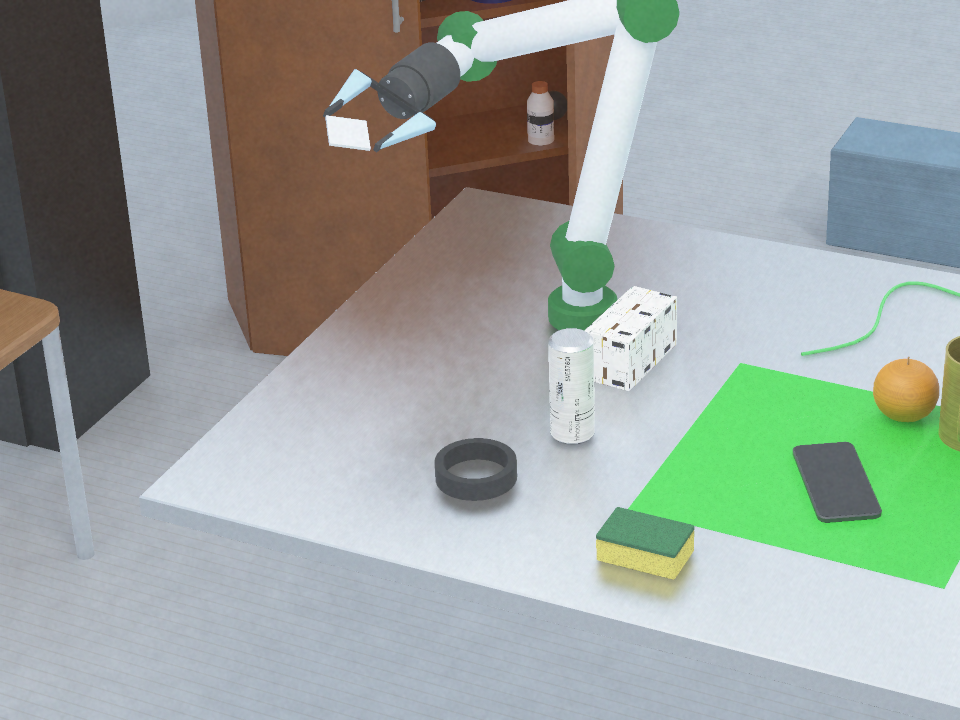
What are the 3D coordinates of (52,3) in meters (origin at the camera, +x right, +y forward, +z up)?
(-0.696, 3.497, 0.581)

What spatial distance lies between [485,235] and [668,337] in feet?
1.356

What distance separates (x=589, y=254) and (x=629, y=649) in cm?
78.0

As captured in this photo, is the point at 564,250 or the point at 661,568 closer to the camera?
the point at 661,568

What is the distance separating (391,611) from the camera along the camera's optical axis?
10.995ft

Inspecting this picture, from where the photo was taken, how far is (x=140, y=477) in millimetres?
3704

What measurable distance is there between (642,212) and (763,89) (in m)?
0.693

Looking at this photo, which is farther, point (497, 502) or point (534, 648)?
point (534, 648)

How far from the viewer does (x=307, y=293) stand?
395.3 cm

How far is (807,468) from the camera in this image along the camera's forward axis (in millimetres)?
2481

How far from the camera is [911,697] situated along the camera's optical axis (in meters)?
2.146

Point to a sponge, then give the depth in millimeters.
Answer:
(645, 542), 2322 millimeters

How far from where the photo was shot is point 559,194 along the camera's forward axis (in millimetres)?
4352

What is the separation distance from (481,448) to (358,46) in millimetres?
1323

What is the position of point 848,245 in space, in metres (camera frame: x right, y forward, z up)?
(0.741, 4.319, 0.230)

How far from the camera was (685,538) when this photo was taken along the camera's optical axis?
2326mm

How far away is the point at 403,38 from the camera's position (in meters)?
3.639

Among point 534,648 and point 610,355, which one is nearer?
point 610,355
